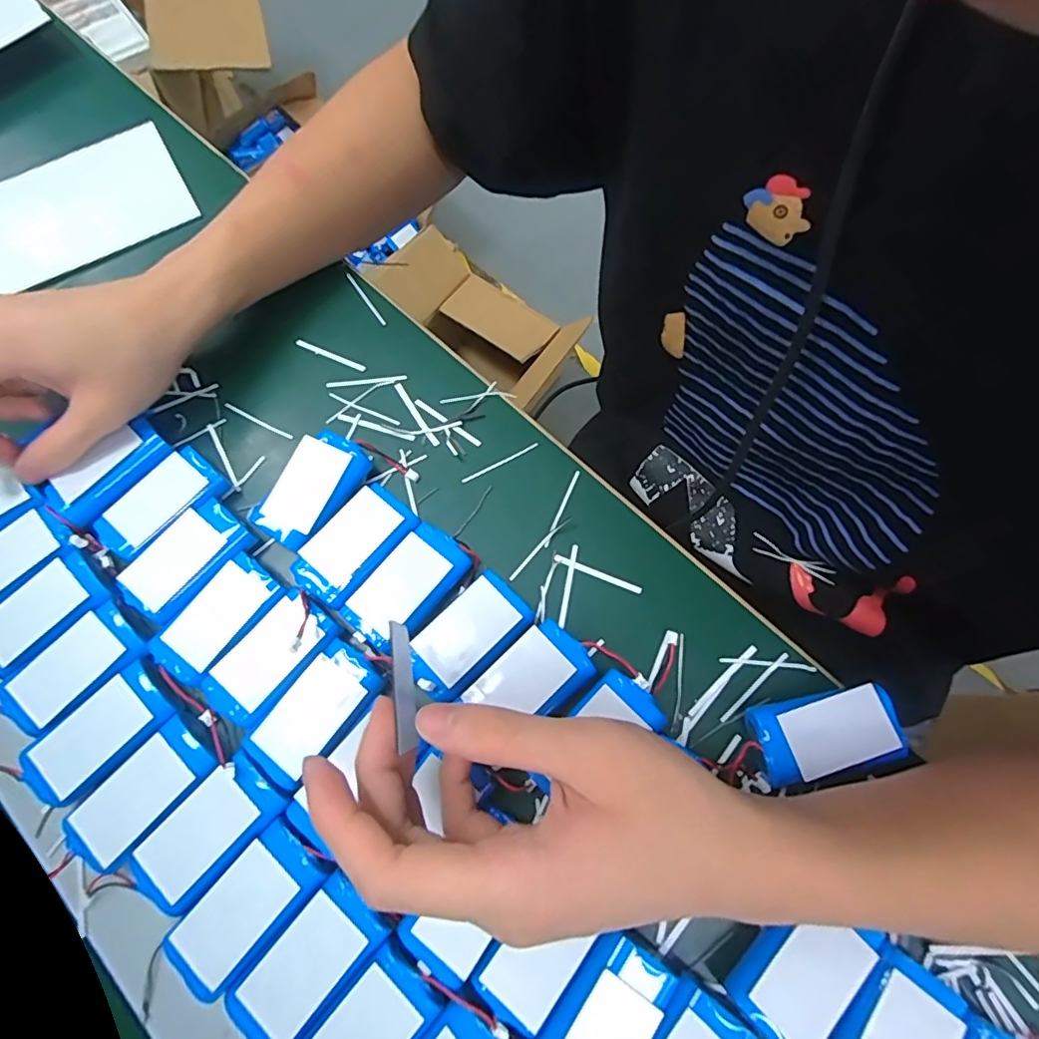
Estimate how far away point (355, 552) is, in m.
0.30
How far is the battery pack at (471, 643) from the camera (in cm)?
28.9
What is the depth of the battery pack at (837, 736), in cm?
27.2
